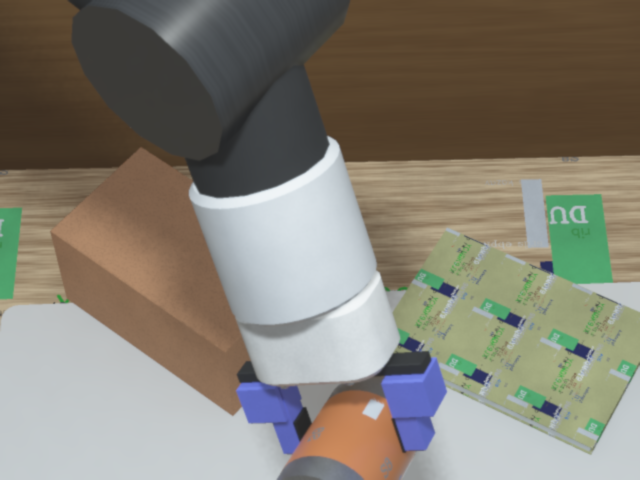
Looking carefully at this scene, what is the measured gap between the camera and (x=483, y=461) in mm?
1222

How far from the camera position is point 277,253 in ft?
2.52

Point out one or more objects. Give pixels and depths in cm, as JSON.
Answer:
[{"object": "bottle", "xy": [350, 439], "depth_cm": 81.5}]

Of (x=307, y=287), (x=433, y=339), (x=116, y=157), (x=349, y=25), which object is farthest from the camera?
(x=116, y=157)

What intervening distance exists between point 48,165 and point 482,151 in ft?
1.35

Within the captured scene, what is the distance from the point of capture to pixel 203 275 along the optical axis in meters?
1.21

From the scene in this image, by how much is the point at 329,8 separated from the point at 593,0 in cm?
78.5

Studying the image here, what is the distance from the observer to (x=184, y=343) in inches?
47.71

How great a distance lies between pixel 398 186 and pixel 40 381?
313 millimetres

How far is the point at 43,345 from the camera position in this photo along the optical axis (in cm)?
128.3

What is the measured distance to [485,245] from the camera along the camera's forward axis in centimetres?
131.4

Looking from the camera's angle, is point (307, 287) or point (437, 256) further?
point (437, 256)

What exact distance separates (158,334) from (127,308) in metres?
0.03

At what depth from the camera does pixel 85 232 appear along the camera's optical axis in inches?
48.54

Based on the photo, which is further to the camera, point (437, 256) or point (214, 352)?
point (437, 256)

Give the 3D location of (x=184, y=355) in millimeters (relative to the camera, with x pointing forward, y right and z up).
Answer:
(1227, -94, -80)

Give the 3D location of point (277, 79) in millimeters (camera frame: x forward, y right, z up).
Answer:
(746, -18, 68)

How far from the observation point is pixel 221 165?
29.79 inches
